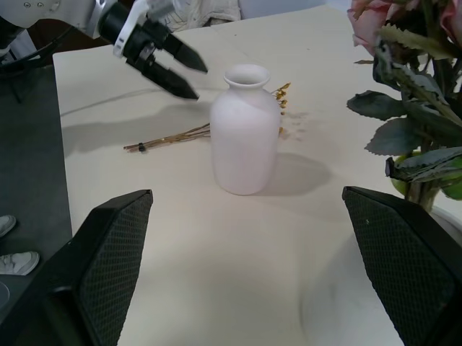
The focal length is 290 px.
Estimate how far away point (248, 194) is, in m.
0.338
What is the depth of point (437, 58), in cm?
11.0
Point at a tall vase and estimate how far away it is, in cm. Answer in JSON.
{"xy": [246, 112], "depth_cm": 27.4}
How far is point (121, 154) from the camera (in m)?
0.395
